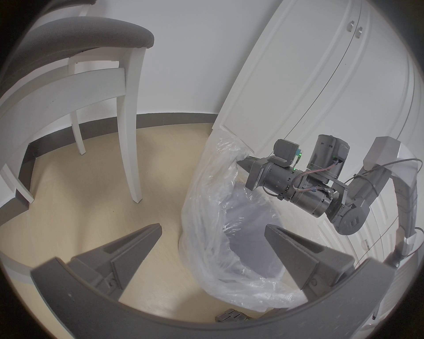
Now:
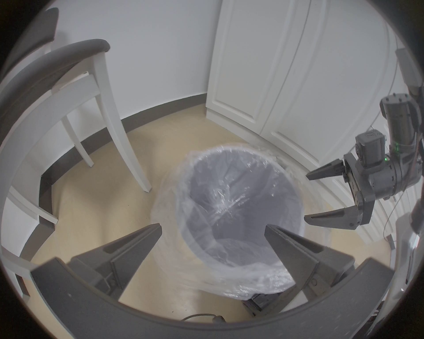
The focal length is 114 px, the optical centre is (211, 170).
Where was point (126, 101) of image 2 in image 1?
[138, 98]
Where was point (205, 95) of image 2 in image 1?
[215, 115]
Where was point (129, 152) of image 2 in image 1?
[133, 162]
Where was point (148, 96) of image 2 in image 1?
[160, 101]
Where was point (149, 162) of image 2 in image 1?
[144, 170]
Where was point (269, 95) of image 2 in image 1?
[275, 137]
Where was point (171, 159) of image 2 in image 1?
[167, 173]
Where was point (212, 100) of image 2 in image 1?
[219, 124]
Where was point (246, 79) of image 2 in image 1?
[258, 116]
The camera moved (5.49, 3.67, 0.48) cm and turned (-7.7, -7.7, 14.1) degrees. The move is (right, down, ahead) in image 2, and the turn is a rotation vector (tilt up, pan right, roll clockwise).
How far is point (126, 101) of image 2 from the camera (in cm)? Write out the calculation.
Match in image 1: (138, 98)
Lens distortion: too large to triangulate
Depth by eye ≈ 46.0 cm
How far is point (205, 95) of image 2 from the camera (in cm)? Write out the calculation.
Match in image 1: (215, 115)
Lens distortion: too large to triangulate
Depth by eye ≈ 87.7 cm
